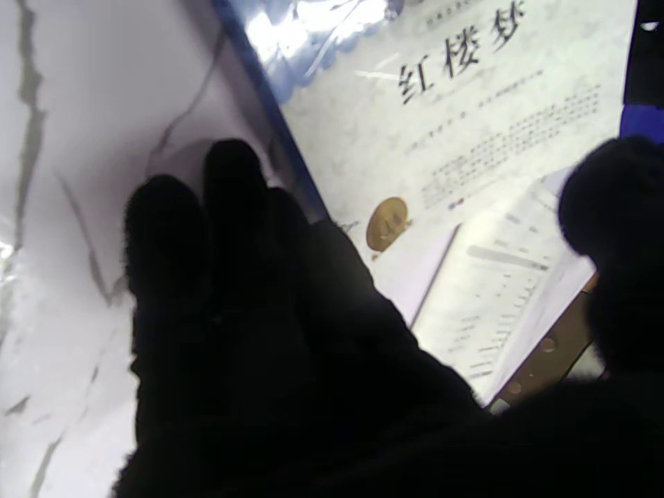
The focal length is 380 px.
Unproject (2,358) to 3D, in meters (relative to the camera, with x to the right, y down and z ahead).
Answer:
(-0.083, 0.028, 0.092)

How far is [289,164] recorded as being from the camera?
0.436 ft

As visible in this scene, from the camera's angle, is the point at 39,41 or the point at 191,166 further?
the point at 191,166

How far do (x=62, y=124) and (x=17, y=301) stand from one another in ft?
0.148

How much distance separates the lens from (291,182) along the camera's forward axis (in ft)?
0.445

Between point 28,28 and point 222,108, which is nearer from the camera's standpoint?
point 28,28

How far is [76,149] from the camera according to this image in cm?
8.9

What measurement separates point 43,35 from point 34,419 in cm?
9.9

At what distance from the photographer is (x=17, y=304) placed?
0.298 feet

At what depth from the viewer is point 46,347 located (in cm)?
9.8

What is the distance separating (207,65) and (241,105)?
0.58 inches

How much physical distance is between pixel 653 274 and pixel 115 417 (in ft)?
0.468

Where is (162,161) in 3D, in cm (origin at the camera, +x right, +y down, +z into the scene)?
(-4.7, -2.4, 10.3)

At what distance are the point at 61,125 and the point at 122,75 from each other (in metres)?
0.019

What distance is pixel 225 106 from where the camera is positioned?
0.110m

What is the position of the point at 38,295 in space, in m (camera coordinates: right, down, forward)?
(-0.075, 0.012, 0.093)

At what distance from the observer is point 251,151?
0.108 meters

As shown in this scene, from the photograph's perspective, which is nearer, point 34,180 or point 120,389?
point 34,180

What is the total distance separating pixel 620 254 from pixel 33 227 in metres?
0.121

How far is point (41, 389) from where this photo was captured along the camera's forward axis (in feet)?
0.330

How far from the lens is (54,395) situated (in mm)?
104
